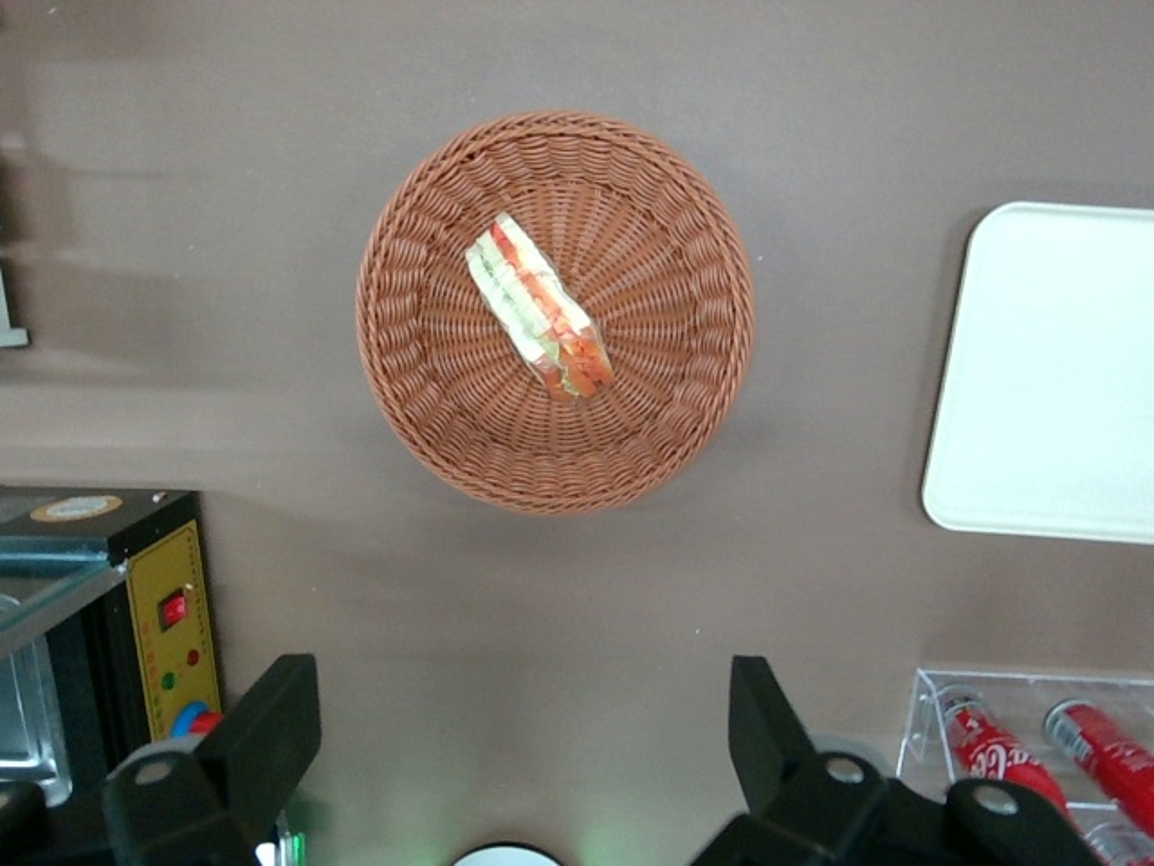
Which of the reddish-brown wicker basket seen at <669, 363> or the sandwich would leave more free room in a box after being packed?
the sandwich
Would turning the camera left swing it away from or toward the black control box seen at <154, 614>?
toward
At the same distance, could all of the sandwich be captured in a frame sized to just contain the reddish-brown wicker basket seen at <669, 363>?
yes
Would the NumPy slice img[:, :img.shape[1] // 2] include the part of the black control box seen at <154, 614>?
yes
